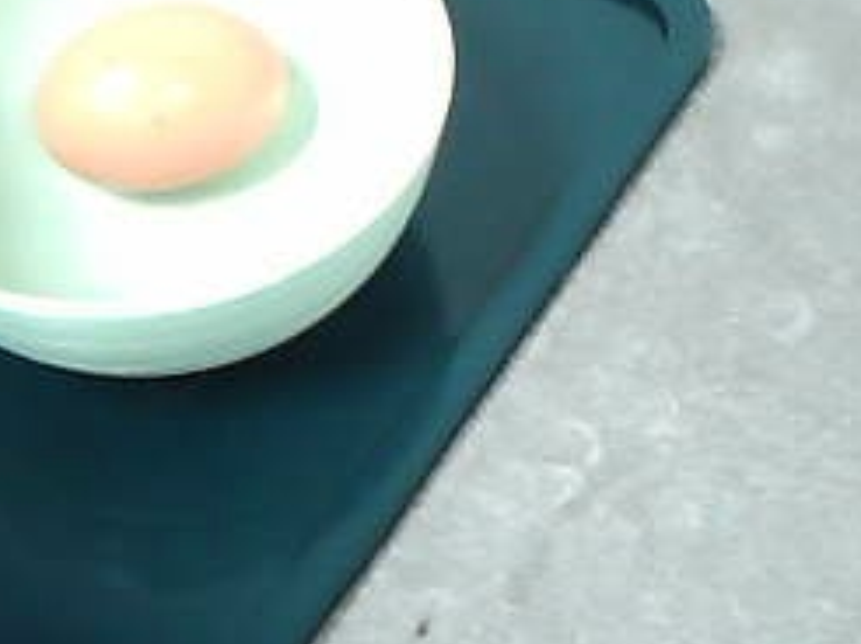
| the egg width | 59 mm |
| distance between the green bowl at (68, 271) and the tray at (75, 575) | 78 mm |
